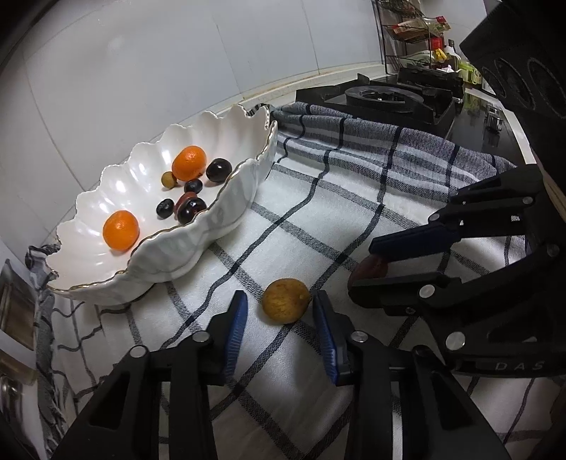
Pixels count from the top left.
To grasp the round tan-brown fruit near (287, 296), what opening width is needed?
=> 2.5 cm
